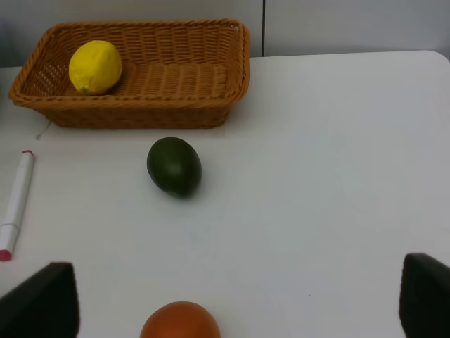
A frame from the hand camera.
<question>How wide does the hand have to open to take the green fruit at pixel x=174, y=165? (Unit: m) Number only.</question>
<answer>0.069</answer>
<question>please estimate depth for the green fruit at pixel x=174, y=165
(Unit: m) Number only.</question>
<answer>0.459</answer>
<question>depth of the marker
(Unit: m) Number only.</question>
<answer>0.489</answer>
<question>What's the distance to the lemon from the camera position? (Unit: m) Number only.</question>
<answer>0.593</answer>
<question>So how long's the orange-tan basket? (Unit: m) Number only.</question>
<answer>0.318</answer>
